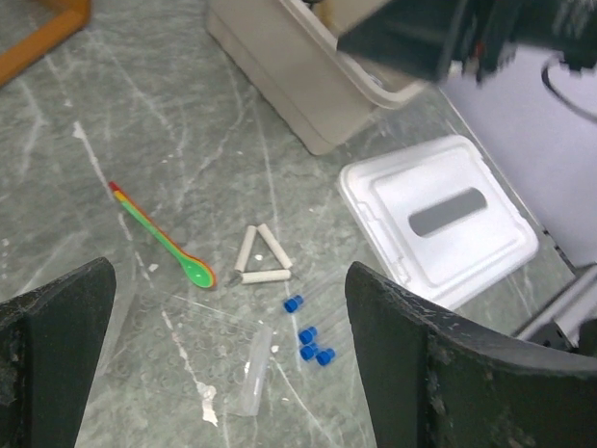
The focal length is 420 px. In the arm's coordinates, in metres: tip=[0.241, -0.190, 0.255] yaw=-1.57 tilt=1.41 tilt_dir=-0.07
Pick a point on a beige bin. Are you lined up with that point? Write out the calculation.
Beige bin: pixel (326, 93)
Going straight down, the gripper lands at: (131, 371)
Offset right in the image ≈ 0.155 m
Offset up in the image ≈ 0.280 m
Image right, in the arm's axes = (cos(yaw), sin(yaw)) = (cos(-1.57), sin(-1.57)) = (0.001, -1.000)
Image up, in the arm's axes = (-sin(yaw), cos(yaw)) = (1.000, 0.001)
Move = offset right · image right + offset up · image up = 0.155 · (0.001, -1.000) + 0.280 · (1.000, 0.001) = (0.280, -0.155) m
Target = tip + move = (0.241, -0.190) + (0.280, -0.155) = (0.521, -0.345) m
Length of the move = √(0.280² + (-0.155)²) = 0.320 m
Lined up (within 0.02 m)? 0.320 ≥ 0.02, so no
